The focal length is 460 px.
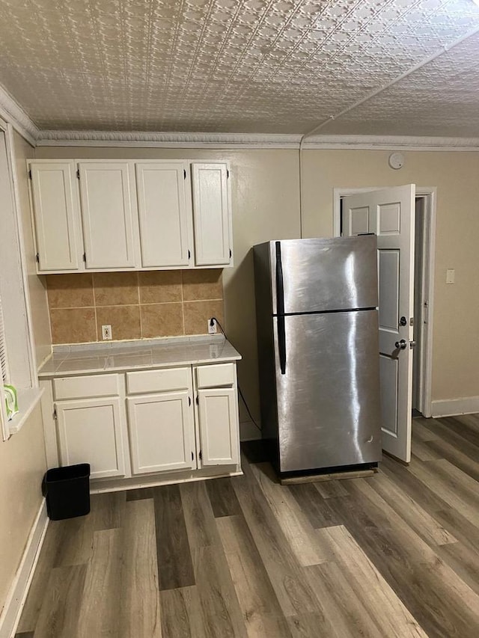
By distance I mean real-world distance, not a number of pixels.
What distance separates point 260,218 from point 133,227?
102cm

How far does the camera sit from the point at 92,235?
303 centimetres

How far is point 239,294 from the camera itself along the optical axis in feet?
11.9

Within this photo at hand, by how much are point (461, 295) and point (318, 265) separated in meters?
1.81

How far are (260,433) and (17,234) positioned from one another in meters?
2.32

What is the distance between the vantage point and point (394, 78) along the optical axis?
2.42 meters

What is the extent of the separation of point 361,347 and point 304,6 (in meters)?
2.00

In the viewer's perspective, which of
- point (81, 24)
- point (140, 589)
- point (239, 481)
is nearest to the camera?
point (81, 24)

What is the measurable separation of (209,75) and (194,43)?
363mm

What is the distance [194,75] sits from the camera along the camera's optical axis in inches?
89.4

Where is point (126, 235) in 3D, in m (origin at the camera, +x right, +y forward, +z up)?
(-0.75, 3.08, 0.55)

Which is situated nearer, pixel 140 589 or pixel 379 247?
pixel 140 589

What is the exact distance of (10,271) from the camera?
2570mm

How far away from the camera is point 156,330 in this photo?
11.5 feet

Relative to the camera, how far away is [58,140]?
10.5 feet

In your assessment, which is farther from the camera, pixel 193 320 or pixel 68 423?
pixel 193 320

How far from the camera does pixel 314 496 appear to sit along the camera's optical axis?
2898 mm

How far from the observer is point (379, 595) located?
205 cm

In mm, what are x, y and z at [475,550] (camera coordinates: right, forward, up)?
(1188, 2330, -1167)

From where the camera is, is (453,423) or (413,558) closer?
(413,558)

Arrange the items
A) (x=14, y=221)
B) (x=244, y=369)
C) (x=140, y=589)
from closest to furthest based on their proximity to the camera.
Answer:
(x=140, y=589) → (x=14, y=221) → (x=244, y=369)

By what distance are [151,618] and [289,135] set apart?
10.3ft

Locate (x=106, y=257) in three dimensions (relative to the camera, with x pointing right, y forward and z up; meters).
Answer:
(-0.88, 3.07, 0.41)
